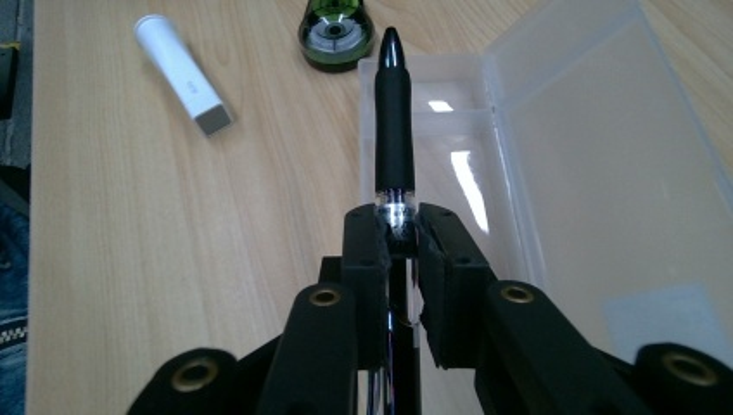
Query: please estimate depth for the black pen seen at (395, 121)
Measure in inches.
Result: 4.2 in from the camera.
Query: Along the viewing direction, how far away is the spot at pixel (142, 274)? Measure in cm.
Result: Somewhere near 19.0 cm.
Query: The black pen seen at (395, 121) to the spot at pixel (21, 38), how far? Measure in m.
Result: Straight line: 1.649 m.
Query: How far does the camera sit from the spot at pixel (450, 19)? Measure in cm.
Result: Estimated at 25.7 cm.
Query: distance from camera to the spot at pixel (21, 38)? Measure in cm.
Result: It's about 120.6 cm away.
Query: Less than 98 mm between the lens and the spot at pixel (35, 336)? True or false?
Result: False.
